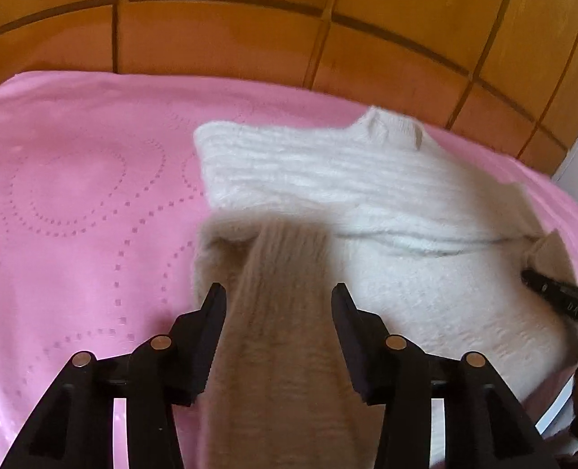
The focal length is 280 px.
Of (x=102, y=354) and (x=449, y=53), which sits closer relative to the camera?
(x=102, y=354)

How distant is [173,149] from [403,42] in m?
0.508

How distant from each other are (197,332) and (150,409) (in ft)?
0.109

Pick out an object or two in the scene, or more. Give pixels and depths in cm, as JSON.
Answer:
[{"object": "pink blanket", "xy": [56, 201], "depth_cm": 16.2}]

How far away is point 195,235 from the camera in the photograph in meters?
0.179

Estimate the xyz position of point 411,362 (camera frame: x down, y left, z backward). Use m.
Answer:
(0.038, -0.036, -0.069)

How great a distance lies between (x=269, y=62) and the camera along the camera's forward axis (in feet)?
1.492

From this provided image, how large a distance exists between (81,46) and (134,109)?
0.303 meters

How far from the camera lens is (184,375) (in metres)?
0.066

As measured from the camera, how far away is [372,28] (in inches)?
16.13

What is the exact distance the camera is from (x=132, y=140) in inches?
9.20

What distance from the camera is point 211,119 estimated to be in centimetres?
30.1

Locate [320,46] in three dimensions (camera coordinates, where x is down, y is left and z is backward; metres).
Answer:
(-0.359, -0.065, -0.438)

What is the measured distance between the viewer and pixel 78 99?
0.942 feet

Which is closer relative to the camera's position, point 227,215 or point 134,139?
point 227,215

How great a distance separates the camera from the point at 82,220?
0.160 meters

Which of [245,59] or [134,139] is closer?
[134,139]

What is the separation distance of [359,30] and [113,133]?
0.469 metres
